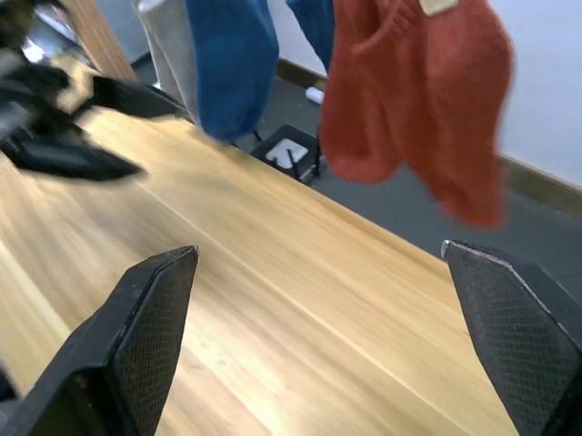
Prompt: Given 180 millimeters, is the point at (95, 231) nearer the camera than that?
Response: No

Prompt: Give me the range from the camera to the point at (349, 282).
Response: Around 327 millimeters

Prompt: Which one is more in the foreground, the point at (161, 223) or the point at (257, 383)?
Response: The point at (257, 383)

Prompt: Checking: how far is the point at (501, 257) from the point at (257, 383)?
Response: Around 251 millimeters

